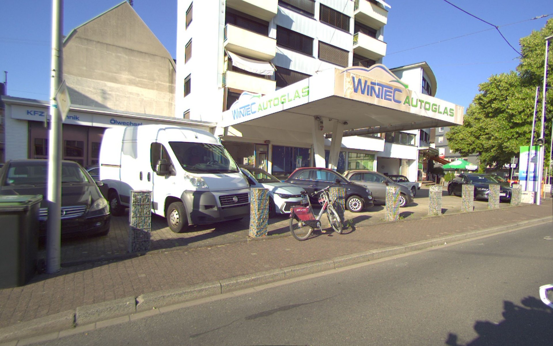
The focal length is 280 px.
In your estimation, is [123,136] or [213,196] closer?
[213,196]

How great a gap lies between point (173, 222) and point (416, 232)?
224 inches

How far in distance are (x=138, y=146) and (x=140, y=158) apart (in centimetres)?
31

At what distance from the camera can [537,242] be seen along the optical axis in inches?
255

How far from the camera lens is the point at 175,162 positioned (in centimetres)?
629

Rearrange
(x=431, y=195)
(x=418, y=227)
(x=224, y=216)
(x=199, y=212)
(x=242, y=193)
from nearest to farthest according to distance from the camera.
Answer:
(x=199, y=212), (x=224, y=216), (x=242, y=193), (x=418, y=227), (x=431, y=195)

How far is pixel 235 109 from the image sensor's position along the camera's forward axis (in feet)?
46.6

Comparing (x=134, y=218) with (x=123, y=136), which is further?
(x=123, y=136)

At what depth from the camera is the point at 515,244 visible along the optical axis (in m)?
6.31

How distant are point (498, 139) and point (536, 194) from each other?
8.32 m

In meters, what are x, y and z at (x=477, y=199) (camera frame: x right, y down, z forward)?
(10.67, 1.23, 15.26)

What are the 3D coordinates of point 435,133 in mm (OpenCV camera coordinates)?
(41511, -10423, 74959)

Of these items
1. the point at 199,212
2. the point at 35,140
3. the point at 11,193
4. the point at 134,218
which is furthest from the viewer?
the point at 35,140

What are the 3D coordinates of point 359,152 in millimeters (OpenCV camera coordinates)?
(6962, -1908, 24404)

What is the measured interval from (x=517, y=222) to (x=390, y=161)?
21.8 m

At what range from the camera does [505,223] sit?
8758 mm

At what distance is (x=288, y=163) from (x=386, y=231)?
13.7m

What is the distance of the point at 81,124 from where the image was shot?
1415 cm

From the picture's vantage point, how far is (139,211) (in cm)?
484

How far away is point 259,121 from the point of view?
1661cm

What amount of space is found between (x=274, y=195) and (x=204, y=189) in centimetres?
245

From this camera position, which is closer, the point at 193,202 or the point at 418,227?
the point at 193,202

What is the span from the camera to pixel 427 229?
726 centimetres
